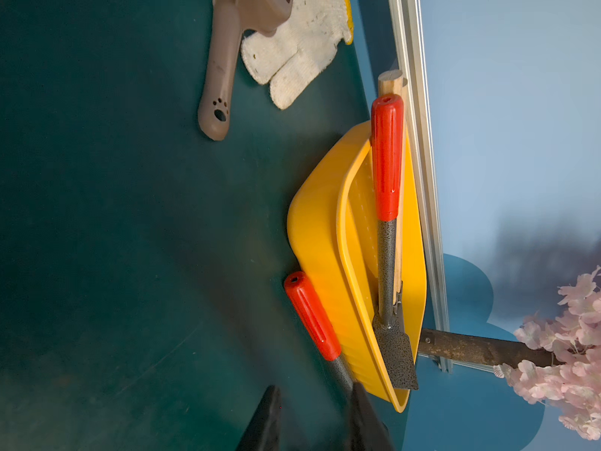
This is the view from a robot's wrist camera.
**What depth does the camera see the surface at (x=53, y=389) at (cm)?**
11.2 cm or so.

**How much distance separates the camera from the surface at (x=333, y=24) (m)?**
Its depth is about 0.295 m.

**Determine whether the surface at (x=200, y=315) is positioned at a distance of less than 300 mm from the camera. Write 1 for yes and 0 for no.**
1

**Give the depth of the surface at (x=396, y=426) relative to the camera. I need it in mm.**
The camera is 559 mm from the surface at (x=396, y=426).

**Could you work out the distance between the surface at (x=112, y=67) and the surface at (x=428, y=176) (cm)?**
Straight line: 40.5 cm.

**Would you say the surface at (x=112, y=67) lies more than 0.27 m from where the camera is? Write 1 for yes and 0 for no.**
0

